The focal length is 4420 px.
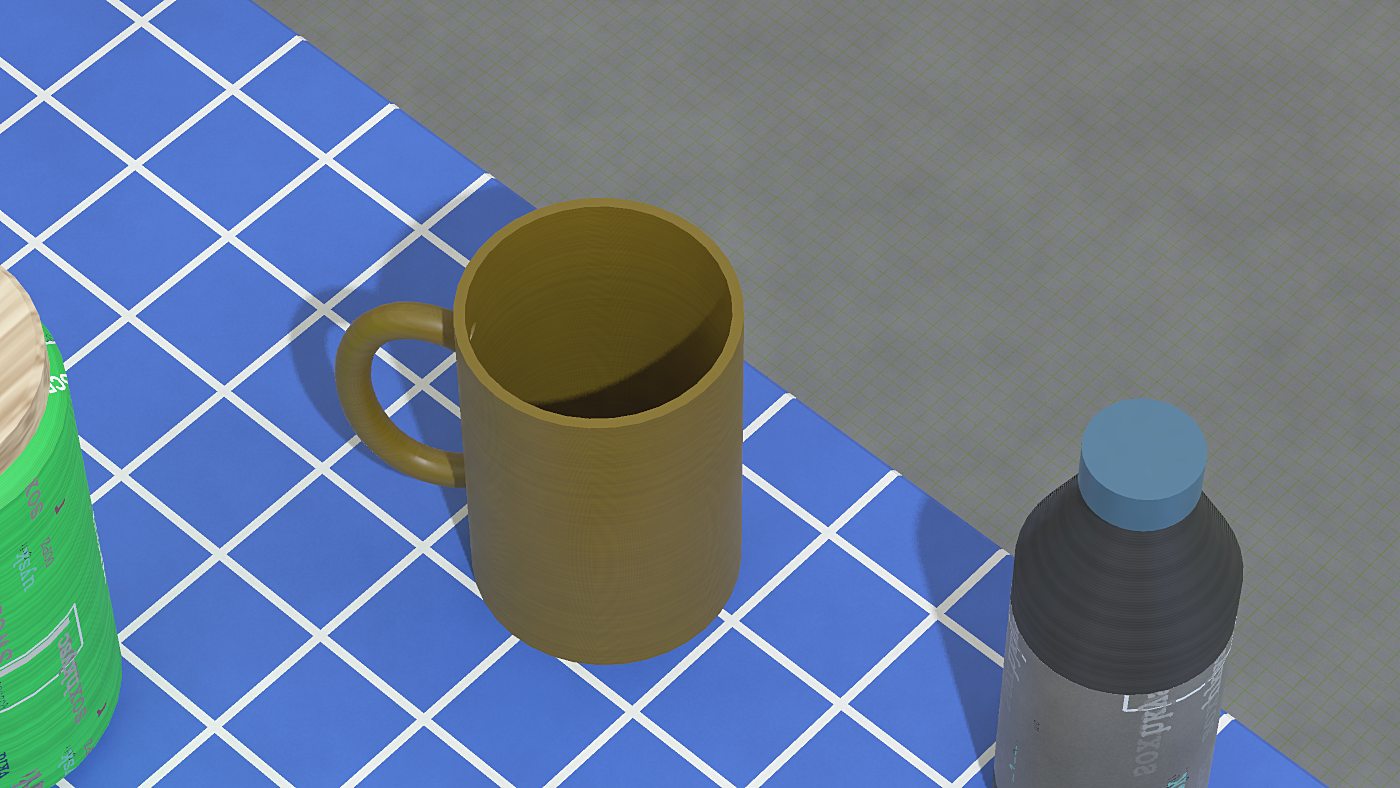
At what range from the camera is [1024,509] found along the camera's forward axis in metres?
2.376

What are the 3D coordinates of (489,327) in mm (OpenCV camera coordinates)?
(-56, -18, 1178)

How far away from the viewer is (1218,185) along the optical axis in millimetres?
2509

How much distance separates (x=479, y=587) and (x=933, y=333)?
124.2 centimetres

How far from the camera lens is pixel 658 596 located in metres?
1.188

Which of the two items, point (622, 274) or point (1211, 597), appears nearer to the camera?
point (1211, 597)

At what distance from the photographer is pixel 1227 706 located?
7.549ft

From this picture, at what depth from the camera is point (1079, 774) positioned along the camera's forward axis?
112.4cm

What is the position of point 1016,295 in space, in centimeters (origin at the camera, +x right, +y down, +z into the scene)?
(17.6, -5.5, 246.2)

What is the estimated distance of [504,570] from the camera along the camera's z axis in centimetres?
119.2

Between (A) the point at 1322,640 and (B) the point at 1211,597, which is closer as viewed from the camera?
(B) the point at 1211,597

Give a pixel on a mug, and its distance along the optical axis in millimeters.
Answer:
[576,492], 1145 millimeters

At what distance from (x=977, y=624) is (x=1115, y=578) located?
153mm

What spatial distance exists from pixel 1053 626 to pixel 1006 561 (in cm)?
14.8

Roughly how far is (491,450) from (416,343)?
5.17 inches

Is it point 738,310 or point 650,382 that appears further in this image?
point 650,382

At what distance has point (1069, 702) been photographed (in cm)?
110.0

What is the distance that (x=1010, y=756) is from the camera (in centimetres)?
114.5
